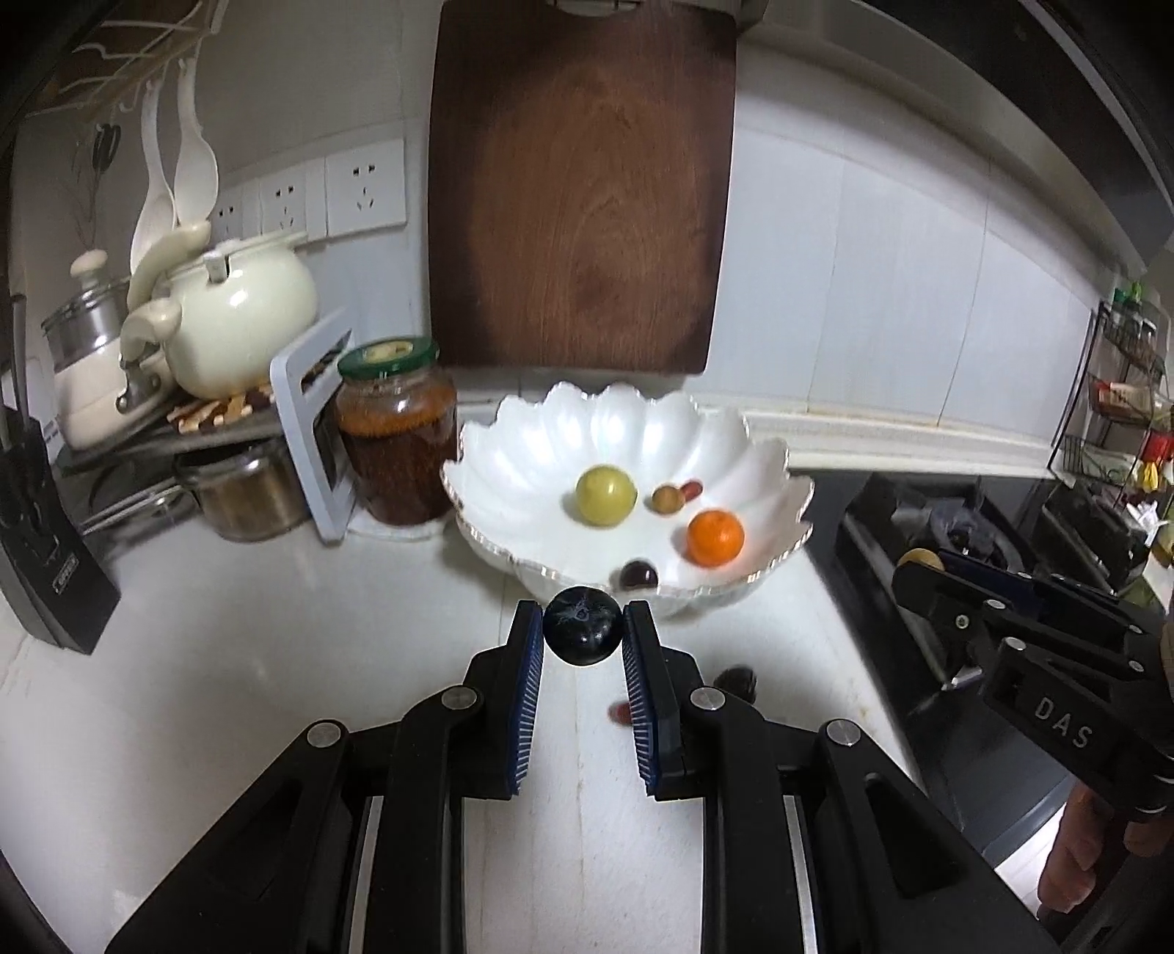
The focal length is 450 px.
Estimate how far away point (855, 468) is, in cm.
48.6
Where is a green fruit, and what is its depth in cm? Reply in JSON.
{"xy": [605, 492], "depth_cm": 34.8}
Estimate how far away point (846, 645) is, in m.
0.280
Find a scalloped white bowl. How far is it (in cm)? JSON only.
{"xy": [511, 478], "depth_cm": 39.4}
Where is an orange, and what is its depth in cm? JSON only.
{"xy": [715, 538], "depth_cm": 31.8}
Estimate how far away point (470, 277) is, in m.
0.367
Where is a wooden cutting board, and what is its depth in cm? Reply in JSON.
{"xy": [580, 140], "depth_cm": 29.7}
